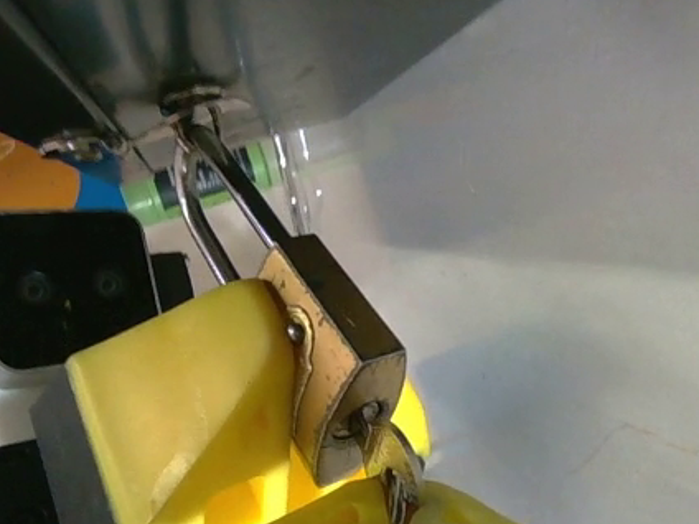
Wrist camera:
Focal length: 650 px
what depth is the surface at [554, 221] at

0.12 m.

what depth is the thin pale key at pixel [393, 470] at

0.09 m.

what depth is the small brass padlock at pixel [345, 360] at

0.08 m.

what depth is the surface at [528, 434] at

0.17 m.

